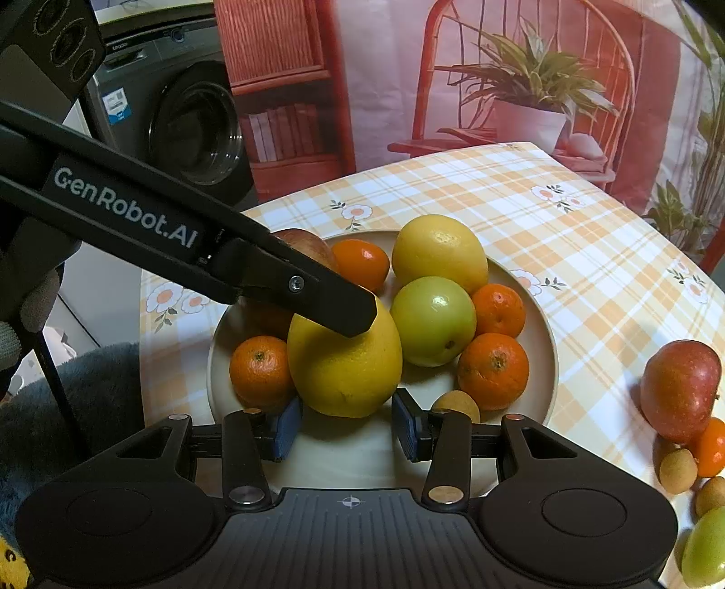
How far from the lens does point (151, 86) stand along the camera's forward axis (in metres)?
0.577

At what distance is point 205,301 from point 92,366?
0.113 meters

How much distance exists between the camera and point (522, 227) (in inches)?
11.13

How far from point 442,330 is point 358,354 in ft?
0.182

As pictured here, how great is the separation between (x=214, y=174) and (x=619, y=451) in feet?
3.587

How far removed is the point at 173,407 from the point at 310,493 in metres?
0.168

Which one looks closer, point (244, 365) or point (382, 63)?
point (244, 365)

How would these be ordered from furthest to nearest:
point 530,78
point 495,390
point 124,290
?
point 124,290 → point 530,78 → point 495,390

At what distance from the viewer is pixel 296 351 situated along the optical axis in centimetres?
13.2

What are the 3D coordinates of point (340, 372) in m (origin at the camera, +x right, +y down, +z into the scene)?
(-0.003, 0.020, 0.123)

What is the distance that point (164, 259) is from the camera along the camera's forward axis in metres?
0.060

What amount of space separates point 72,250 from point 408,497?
0.130 meters

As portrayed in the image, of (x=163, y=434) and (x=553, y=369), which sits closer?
(x=163, y=434)

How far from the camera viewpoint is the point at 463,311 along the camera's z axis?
0.161 metres

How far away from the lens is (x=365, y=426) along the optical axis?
0.558 ft

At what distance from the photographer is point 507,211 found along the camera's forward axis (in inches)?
11.89

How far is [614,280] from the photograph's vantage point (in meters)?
0.226

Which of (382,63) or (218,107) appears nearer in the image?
(382,63)

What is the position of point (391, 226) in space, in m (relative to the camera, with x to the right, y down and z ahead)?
(0.039, -0.081, 0.294)

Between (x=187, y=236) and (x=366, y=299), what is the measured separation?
7.4 centimetres

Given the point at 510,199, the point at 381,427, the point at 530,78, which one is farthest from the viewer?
the point at 530,78

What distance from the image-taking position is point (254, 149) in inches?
22.13

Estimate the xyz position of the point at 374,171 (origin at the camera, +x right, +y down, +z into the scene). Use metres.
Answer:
(0.032, -0.175, 0.380)
